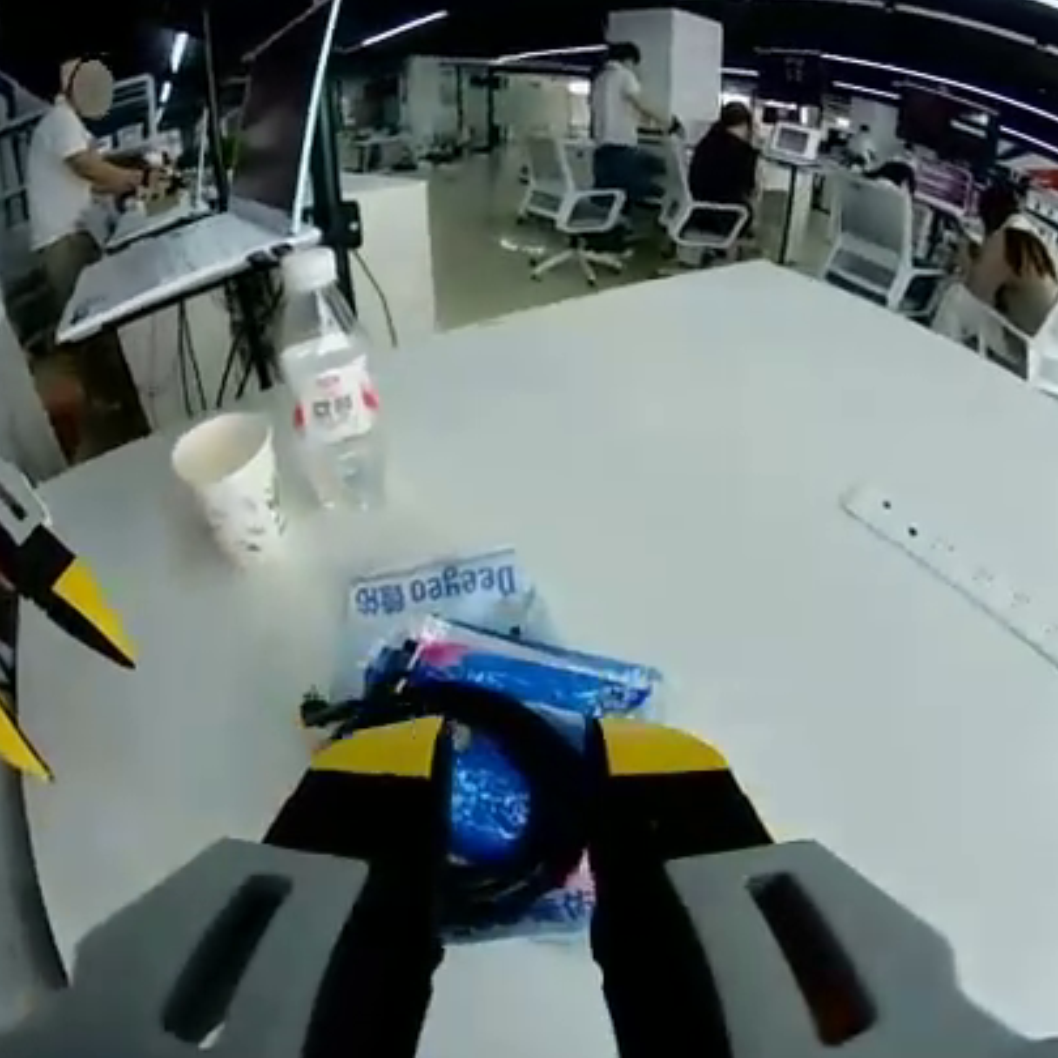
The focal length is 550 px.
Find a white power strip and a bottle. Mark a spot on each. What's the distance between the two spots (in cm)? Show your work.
White power strip: pixel (939, 555), depth ≈ 31.0 cm
Bottle: pixel (325, 346), depth ≈ 29.9 cm
Gap across the image ≈ 44.3 cm
Depth gap = 31.0 − 29.9 = 1.1 cm
Total distance = √(gap across the image² + depth gap²) = √(44.3² + 1.1²) = 44.3 cm
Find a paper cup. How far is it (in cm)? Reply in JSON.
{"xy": [249, 529], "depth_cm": 30.4}
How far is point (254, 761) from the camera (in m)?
0.221
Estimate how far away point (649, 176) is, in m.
2.880
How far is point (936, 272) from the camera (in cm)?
175.7
